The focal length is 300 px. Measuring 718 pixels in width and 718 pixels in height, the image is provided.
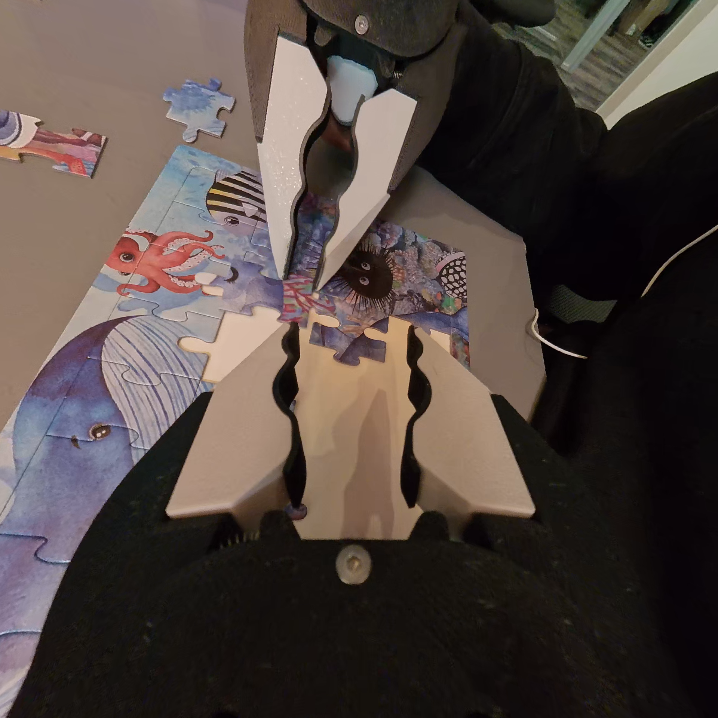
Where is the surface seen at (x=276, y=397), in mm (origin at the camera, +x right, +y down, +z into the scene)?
(-25, 12, 91)

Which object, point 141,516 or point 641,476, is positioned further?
point 641,476

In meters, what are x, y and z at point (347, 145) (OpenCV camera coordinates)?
(-0.007, -0.143, 0.202)

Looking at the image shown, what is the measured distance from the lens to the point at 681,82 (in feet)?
5.843

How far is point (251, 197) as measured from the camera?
0.198m

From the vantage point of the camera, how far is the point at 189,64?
0.736 feet

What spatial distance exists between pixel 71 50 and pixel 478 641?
34.8 centimetres

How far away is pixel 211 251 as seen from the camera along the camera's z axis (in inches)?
6.81

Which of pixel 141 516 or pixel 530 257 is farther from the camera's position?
pixel 530 257

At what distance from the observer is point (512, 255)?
0.268 metres

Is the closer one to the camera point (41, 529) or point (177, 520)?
point (177, 520)

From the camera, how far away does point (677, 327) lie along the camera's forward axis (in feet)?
0.555

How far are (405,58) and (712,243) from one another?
19.7cm

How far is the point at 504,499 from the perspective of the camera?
6.4 centimetres

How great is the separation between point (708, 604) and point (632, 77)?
3051mm

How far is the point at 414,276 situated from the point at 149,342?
16.8 cm

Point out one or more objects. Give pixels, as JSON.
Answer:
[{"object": "white cable", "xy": [565, 352]}]

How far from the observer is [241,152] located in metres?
0.210
